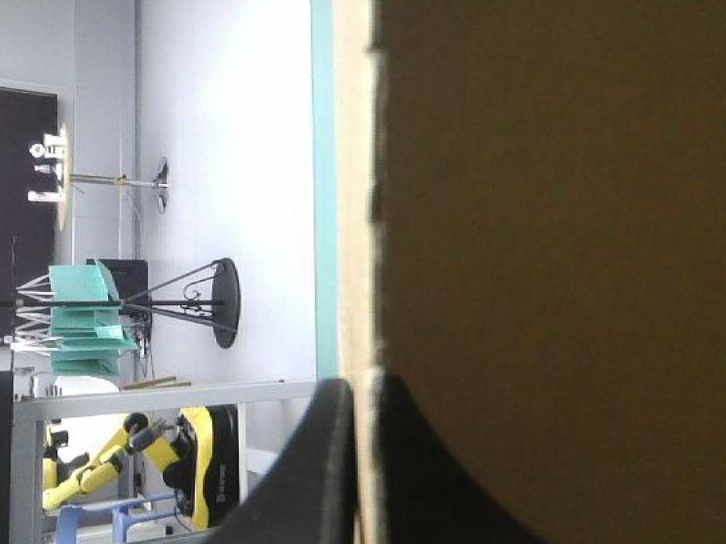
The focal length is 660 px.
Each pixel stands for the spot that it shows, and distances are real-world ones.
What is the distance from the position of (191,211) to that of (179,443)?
4.731ft

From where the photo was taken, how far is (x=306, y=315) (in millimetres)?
2567

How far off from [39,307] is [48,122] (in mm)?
1791

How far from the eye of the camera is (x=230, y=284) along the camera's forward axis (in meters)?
3.370

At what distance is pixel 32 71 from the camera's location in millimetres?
4478

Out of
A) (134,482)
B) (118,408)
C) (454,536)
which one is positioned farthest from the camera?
(134,482)

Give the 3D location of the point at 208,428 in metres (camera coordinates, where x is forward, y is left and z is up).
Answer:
(3.042, 0.705, -0.718)

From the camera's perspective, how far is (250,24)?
10.960 feet

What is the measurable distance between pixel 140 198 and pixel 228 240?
6.254 feet

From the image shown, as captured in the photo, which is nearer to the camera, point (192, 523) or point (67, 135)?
point (192, 523)

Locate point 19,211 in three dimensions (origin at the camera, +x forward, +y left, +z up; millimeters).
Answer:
(4440, 2310, 411)

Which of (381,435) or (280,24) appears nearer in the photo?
(381,435)

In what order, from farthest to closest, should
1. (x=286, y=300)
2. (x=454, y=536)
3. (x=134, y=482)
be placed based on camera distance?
(x=134, y=482) > (x=286, y=300) > (x=454, y=536)

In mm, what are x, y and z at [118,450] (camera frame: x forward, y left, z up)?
(2936, 1078, -784)

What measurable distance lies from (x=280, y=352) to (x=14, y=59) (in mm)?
3143

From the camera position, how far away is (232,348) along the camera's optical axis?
3283 millimetres

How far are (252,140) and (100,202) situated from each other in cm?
213.3

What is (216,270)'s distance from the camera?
11.737 ft

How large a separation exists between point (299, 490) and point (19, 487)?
1.654 metres

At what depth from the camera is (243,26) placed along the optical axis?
343.9cm

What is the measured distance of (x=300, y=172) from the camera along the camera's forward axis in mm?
2704

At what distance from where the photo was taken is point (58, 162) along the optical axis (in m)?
4.534

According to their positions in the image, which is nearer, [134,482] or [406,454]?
[406,454]
